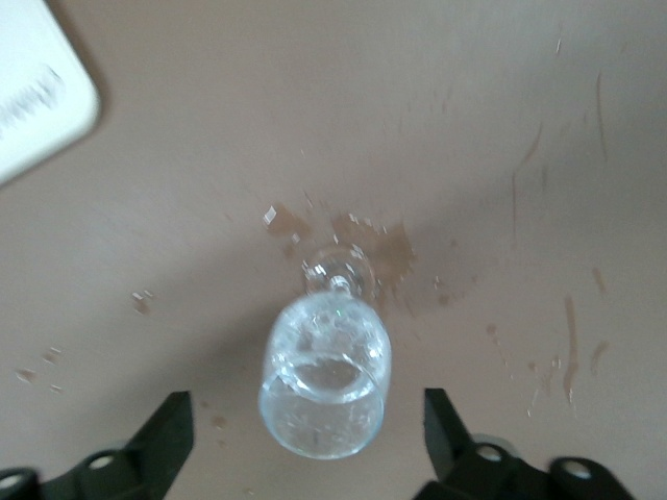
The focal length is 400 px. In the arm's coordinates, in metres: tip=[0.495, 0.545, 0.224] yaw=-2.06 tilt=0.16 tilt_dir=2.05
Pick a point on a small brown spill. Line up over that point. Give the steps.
Small brown spill: pixel (602, 346)
Where the gripper would land: (331, 307)
Gap right in the picture ≈ 0.253 m
Gap up in the picture ≈ -0.091 m
Picture right, in the arm's axes = (cos(yaw), sin(yaw)) = (cos(-2.06), sin(-2.06)) = (-0.470, -0.883)
Picture up, in the arm's axes = (-sin(yaw), cos(yaw)) = (0.883, -0.470)
Move = gap right * picture right + gap up * picture up = 0.253 * (-0.470, -0.883) + (-0.091) * (0.883, -0.470) = (-0.199, -0.181) m
New position = tip + move = (0.495, 0.545) + (-0.199, -0.181) = (0.296, 0.364) m
Distance to move = sqrt((-0.199)^2 + (-0.181)^2) = 0.269 m
Lined up to begin with (within 0.02 m)? 0.269 >= 0.02, so no
